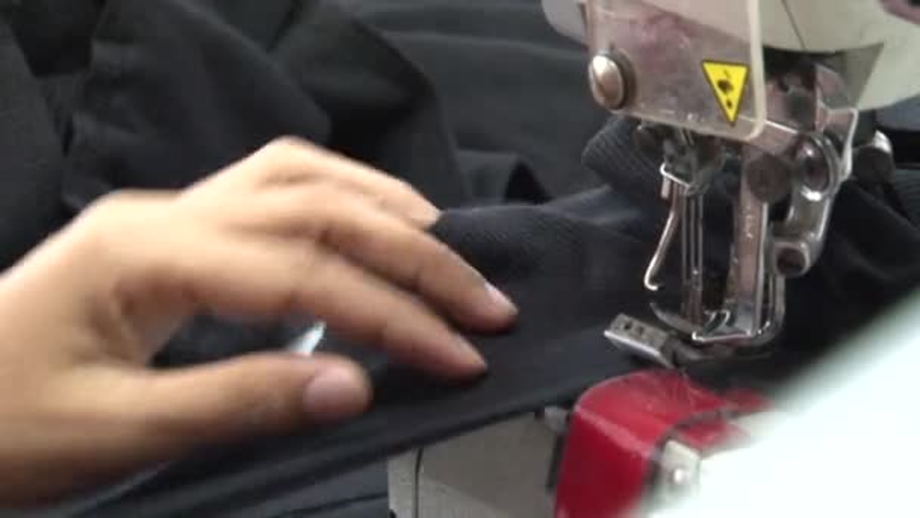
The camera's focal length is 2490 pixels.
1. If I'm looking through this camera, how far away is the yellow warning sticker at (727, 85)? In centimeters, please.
approximately 62.4 centimeters
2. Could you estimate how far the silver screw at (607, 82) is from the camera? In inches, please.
approximately 25.5 inches
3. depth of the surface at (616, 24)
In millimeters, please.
approximately 647 millimeters
